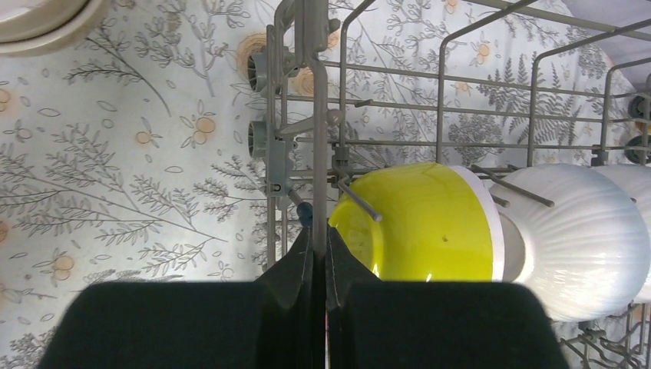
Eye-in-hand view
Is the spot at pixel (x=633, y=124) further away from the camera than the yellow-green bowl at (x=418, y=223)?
Yep

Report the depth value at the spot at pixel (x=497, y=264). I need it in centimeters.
16.3 centimeters

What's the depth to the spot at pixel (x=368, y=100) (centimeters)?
27.7 centimeters

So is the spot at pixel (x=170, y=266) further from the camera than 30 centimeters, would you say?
Nope

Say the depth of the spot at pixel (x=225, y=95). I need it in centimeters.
24.3 centimeters

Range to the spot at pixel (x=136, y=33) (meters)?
0.219 meters

